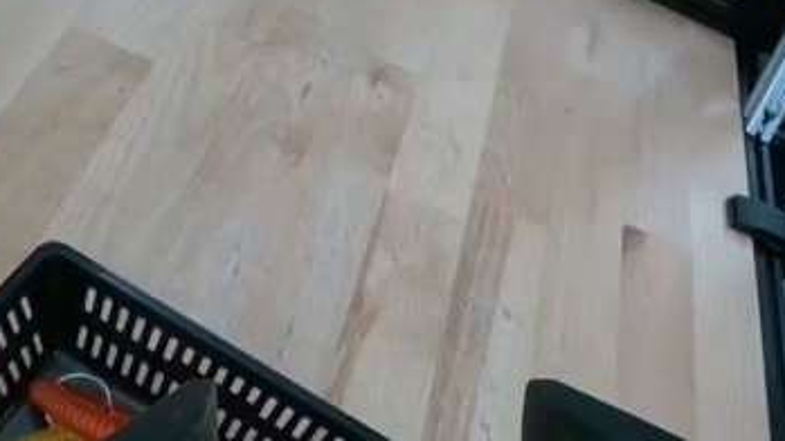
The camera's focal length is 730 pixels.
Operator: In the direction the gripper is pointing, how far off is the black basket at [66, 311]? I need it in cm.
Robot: 16.0 cm
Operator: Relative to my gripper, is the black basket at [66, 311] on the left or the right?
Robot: Left
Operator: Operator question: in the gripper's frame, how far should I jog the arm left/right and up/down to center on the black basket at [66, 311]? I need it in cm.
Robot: Left by 10.0 cm and down by 5.2 cm
